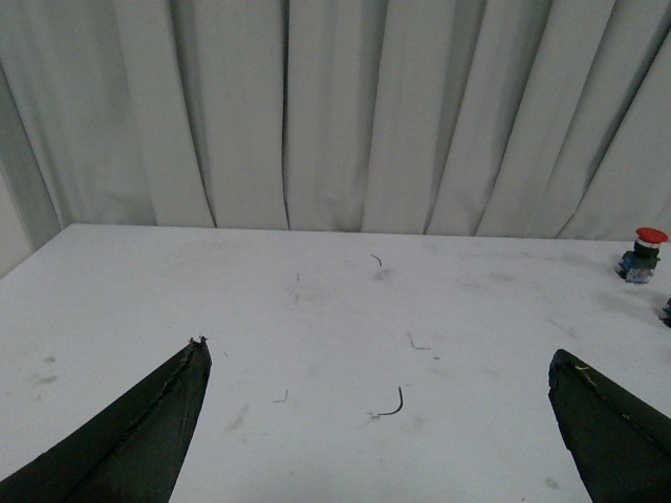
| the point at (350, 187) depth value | 0.66 meters |
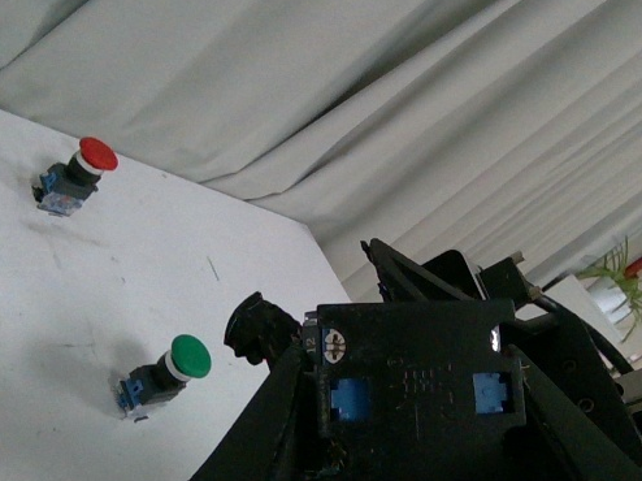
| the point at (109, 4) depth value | 0.47 meters |
